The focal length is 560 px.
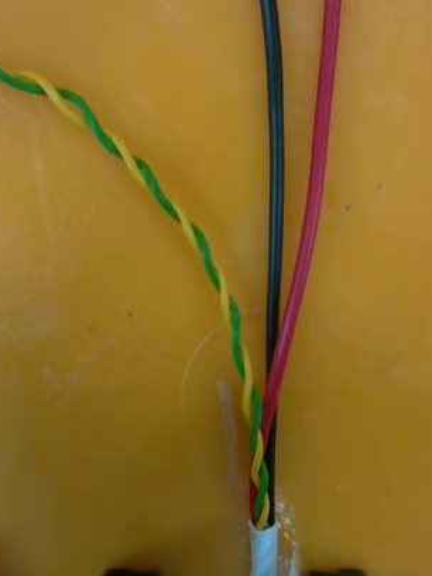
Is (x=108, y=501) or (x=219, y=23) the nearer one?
(x=219, y=23)

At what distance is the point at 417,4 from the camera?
68 millimetres

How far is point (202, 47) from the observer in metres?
0.070

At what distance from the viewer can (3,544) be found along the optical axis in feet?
0.314

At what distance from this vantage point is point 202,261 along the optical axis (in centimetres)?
7.8

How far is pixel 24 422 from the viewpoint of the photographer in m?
0.088

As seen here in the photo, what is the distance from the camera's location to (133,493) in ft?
0.300

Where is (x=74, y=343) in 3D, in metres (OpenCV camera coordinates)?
(-0.021, 0.008, 0.083)

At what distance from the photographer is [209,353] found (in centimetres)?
8.3

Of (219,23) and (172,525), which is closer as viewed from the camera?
(219,23)

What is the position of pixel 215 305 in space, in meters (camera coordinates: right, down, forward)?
(0.000, 0.003, 0.080)

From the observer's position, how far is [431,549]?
9.4 centimetres

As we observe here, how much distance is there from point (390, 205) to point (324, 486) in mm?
47

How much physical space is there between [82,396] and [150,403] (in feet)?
0.034

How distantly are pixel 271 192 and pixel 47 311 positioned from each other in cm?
3.6

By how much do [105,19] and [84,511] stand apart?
0.075 metres

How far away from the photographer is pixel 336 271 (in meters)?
0.079

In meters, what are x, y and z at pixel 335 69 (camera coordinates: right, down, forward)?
(0.015, -0.027, 0.069)

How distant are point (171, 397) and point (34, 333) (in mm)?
22
